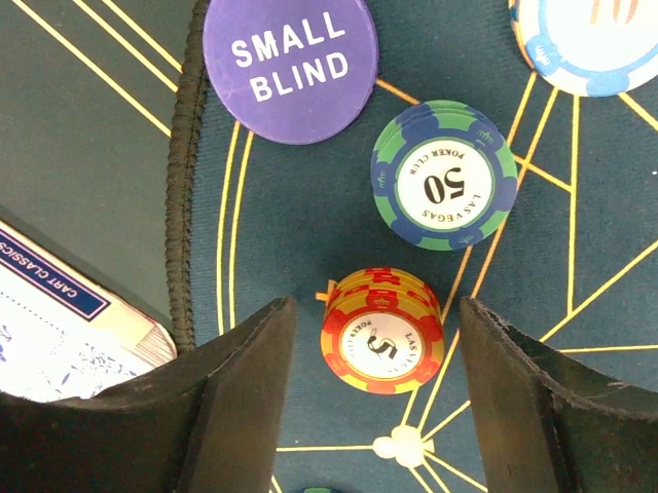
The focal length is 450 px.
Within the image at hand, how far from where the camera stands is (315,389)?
0.588 ft

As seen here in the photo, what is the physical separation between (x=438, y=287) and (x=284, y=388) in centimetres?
5.9

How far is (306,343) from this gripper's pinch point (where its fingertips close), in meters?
0.033

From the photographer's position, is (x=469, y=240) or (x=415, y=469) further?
(x=415, y=469)

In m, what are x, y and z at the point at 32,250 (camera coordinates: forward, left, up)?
(0.174, 0.107, -0.001)

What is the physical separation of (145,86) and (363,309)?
0.311 feet

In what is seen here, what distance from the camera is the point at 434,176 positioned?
0.398ft

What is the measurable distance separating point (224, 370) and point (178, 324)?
0.099 meters

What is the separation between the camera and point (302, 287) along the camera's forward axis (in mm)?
159

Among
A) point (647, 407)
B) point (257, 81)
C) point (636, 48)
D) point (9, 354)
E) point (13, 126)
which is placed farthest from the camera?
point (9, 354)

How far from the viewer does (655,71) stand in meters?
0.096

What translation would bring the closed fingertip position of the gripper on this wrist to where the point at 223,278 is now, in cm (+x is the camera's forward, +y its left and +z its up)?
(1.8, 5.2, 1.7)

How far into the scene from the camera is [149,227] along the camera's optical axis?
0.539 ft

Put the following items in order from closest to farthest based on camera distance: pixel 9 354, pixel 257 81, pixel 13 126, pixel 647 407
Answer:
pixel 647 407 → pixel 257 81 → pixel 13 126 → pixel 9 354

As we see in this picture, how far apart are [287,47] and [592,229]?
10.3 centimetres

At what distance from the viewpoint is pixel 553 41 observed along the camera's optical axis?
0.098 meters

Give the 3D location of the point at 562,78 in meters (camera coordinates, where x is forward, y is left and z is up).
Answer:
(0.101, -0.056, 0.040)

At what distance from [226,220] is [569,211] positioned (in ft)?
0.359

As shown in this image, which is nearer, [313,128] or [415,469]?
[313,128]

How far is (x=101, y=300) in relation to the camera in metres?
0.176

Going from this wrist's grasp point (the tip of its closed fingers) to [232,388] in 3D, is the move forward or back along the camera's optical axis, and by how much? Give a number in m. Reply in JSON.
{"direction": "back", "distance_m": 0.058}

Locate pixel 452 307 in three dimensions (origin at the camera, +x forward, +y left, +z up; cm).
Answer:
(15.0, -4.3, -2.1)

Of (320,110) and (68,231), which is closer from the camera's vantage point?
(320,110)

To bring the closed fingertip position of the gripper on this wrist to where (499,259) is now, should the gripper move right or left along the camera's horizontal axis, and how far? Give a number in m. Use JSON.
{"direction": "right", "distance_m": 0.040}

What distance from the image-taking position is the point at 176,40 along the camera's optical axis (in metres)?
0.134

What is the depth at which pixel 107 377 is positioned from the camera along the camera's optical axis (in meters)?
0.178

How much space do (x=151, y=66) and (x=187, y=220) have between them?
4.8 cm
